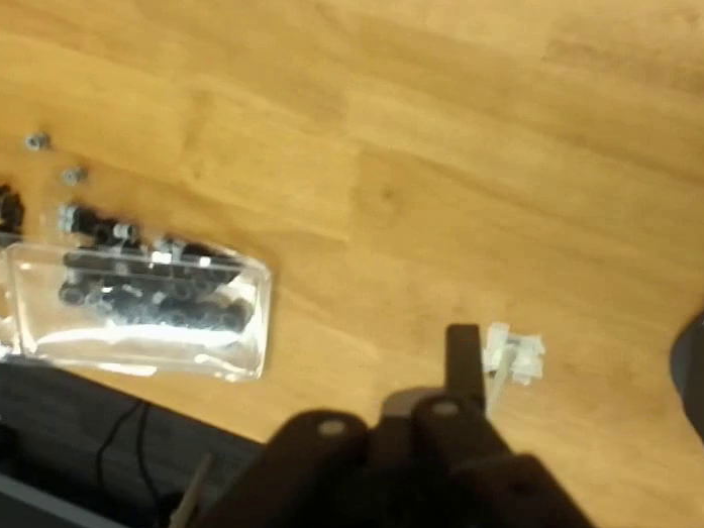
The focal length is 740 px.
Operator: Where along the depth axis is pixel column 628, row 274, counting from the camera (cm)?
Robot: The depth is 44.5 cm.
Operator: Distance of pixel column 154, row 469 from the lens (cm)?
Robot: It's 192.2 cm away.
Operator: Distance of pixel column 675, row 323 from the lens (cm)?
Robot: Roughly 44.7 cm.
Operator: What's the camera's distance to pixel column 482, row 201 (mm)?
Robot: Close to 463 mm.
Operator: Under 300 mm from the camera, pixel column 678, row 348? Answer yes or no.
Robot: No
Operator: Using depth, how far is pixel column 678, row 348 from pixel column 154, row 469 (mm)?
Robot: It comes to 1699 mm.
